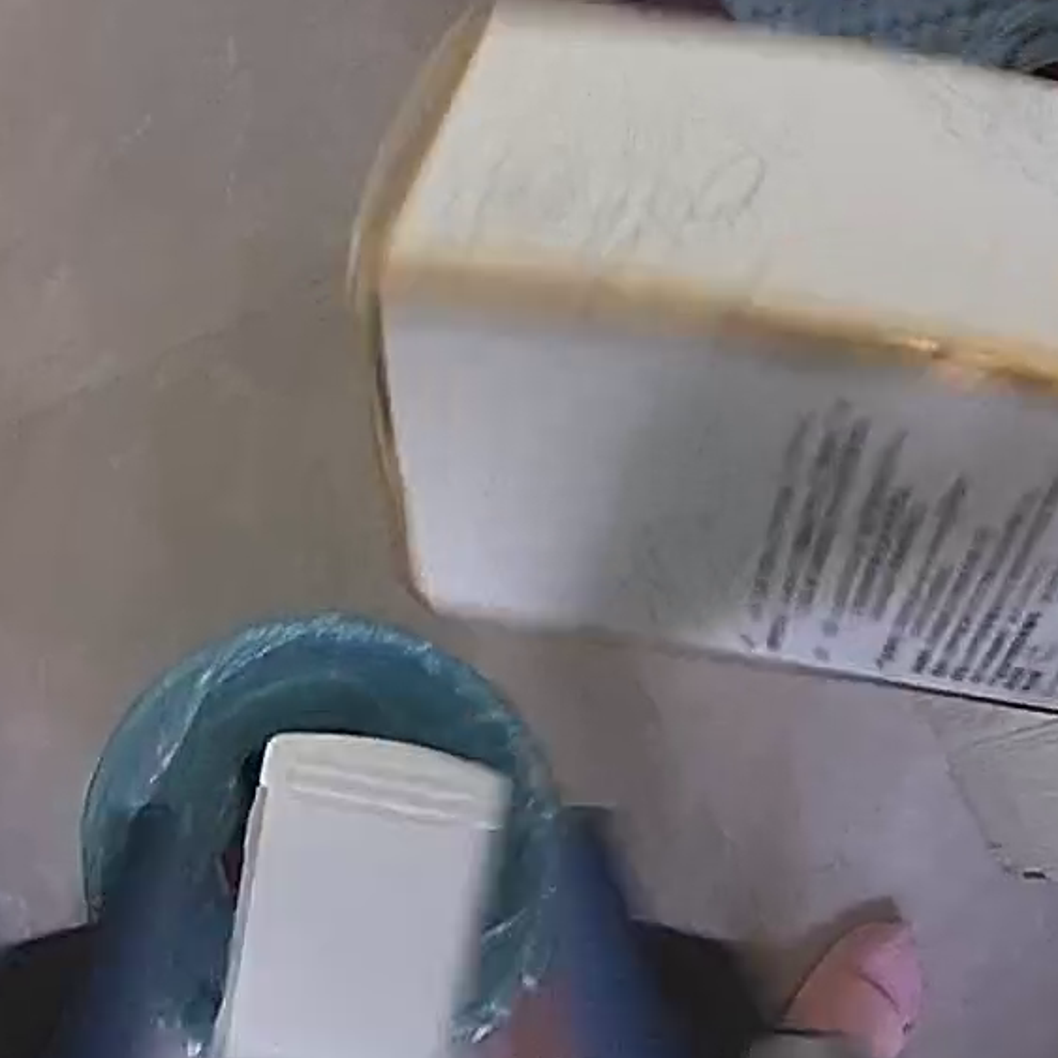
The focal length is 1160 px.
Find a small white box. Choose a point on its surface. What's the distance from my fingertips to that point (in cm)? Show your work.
Where the fingertips would meet: pixel (365, 881), depth ≈ 13.1 cm
Small white box: pixel (350, 910), depth ≈ 12.1 cm
Forward = object depth - fingertip depth = 12.1 - 13.1 = -1.0 cm
Right of the fingertips ≈ -0.2 cm
Down from the fingertips ≈ 0.1 cm
Distance = √(forward² + right² + down²) = √((-1.0)² + (-0.2)² + 0.1²) = 1.0 cm
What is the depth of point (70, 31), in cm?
95.9
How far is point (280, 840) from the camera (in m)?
0.121
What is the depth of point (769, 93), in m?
0.090
